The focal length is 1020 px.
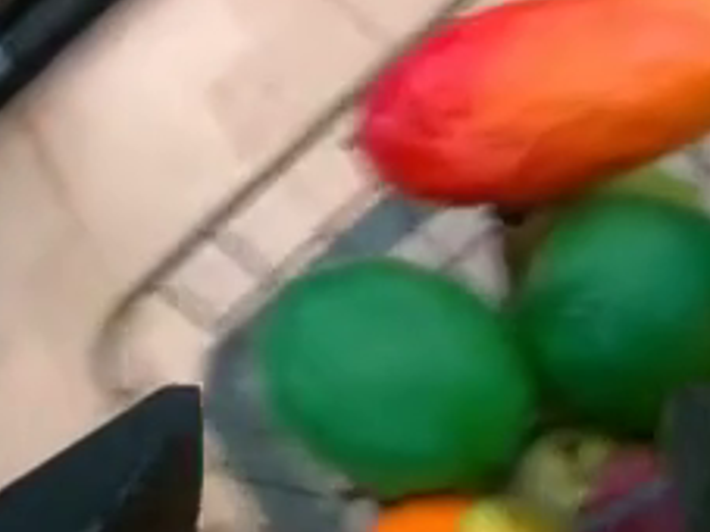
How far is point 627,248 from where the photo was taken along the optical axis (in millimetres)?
266

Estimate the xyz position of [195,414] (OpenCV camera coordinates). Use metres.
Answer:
(-0.016, 0.015, 0.100)

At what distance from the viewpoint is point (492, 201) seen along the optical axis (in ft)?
0.957

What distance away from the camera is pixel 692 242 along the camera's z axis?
0.873ft

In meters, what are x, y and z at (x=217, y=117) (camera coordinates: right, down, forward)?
(-0.072, -0.078, 0.527)

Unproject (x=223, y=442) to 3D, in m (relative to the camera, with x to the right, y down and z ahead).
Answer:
(-0.057, 0.076, 0.435)

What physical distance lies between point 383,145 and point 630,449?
0.110m

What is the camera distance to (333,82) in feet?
1.645

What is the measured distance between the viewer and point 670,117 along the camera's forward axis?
0.895 feet

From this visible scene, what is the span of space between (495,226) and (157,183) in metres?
0.254

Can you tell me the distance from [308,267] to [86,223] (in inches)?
5.72

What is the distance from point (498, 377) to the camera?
0.272m

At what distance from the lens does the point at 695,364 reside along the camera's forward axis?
0.262 metres

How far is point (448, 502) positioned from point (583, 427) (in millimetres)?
42

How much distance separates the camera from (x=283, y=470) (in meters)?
0.416

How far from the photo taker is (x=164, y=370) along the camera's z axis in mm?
466
